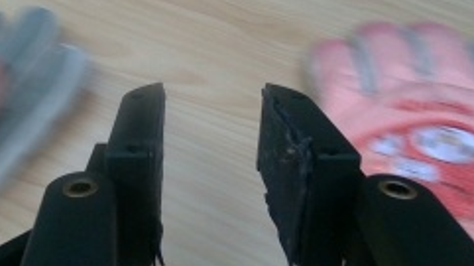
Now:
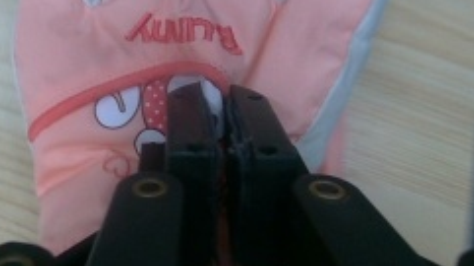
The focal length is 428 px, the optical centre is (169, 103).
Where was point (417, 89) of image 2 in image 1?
out of view
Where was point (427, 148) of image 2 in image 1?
out of view
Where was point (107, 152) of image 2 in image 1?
hidden
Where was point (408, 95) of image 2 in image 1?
out of view
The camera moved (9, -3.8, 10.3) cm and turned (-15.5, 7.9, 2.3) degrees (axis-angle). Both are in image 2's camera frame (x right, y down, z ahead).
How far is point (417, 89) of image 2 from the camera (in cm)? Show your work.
In image 1: out of view, so can't triangulate
Depth ≈ 15.3 cm
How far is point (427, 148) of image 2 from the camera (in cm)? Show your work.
In image 1: out of view, so can't triangulate
Depth ≈ 14.6 cm
